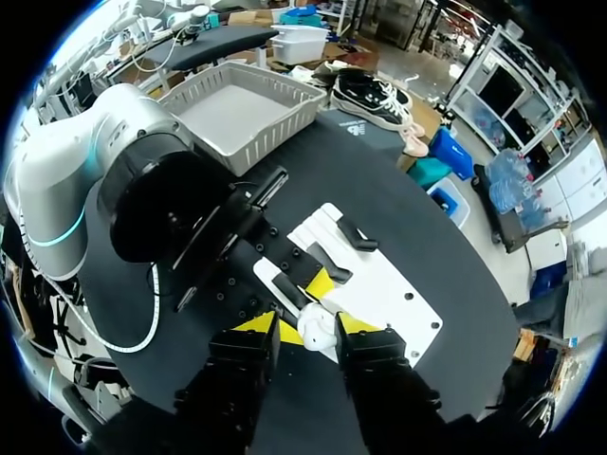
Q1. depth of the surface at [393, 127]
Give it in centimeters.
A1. 55.9cm

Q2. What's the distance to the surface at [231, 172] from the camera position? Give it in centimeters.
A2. 32.9cm

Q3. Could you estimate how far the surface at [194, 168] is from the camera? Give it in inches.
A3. 3.2in

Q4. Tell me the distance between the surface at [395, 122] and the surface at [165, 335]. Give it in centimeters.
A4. 81.2cm

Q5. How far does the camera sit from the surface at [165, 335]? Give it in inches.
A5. 9.1in

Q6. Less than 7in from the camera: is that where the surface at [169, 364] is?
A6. no

